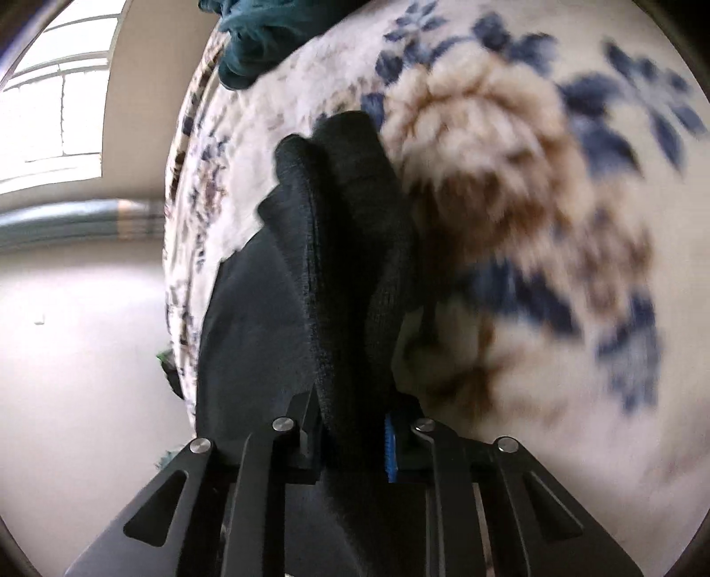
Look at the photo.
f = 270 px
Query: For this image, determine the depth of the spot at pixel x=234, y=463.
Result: I'd estimate 6.3 centimetres.
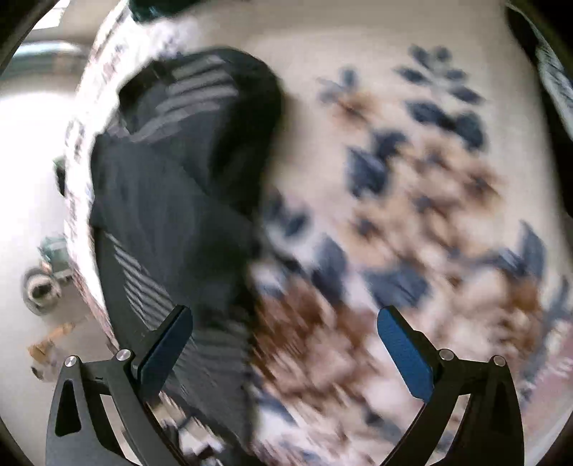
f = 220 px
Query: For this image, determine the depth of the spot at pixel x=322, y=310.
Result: I'd estimate 18.3 centimetres.
